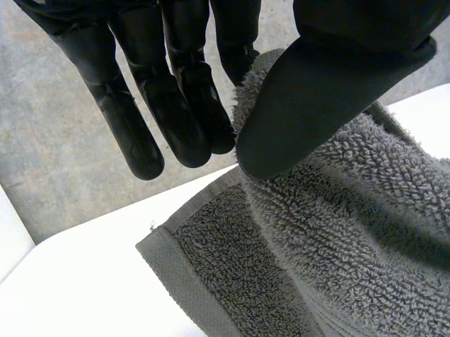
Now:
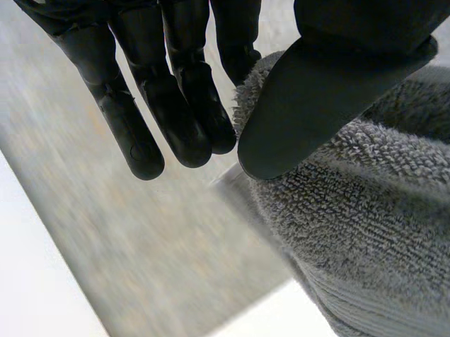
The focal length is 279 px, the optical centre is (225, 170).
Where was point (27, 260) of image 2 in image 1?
out of view
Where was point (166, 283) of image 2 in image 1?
[77, 150]
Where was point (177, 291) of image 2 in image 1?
[88, 160]
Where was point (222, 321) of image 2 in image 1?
[132, 199]
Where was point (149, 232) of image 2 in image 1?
[64, 91]
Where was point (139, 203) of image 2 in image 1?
[55, 54]
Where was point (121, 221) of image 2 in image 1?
[30, 69]
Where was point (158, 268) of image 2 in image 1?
[70, 132]
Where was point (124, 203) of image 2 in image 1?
[36, 49]
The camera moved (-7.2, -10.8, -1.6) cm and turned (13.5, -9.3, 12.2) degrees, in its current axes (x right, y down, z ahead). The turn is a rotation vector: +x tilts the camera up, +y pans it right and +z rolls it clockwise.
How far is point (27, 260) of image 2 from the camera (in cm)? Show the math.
Match in image 1: out of view, so can't triangulate
Depth by eye: about 52.8 cm
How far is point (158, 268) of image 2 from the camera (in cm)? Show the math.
Match in image 1: (70, 132)
Lens distortion: small
Without the rotation = (70, 132) rotated by (-13.5, 9.3, -12.2) degrees = (126, 225)
Parallax in y = 225 - 268 = -43 px
Pixels from centre = 225 - 170 = 55 px
Depth = (focal length * move down - pixels from centre * move ahead) / parallax = (279 * (-10.8) - 55 * (-1.6)) / (-43) = (-3013.2 - (-88)) / (-43) = -2925.2 / (-43) = 68.0 cm
